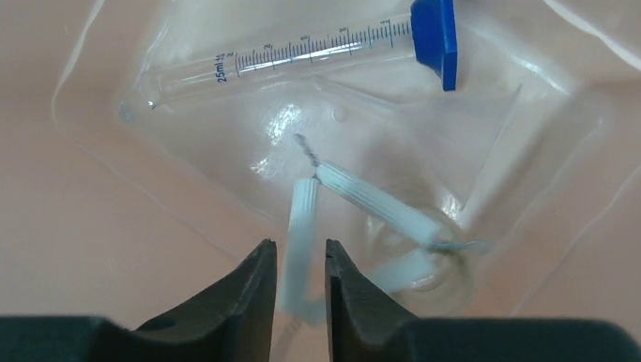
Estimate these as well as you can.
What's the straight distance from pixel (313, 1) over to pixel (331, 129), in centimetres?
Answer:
Roughly 7.1 centimetres.
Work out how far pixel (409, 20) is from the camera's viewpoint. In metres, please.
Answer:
That's 0.218 metres.
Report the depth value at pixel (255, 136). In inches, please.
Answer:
Pixel (255, 136) sits about 9.5 inches away.
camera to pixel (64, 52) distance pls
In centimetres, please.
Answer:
Roughly 25.2 centimetres from the viewpoint.
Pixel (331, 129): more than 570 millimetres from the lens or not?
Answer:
No
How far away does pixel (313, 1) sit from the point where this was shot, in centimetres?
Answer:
Around 22.5 centimetres.
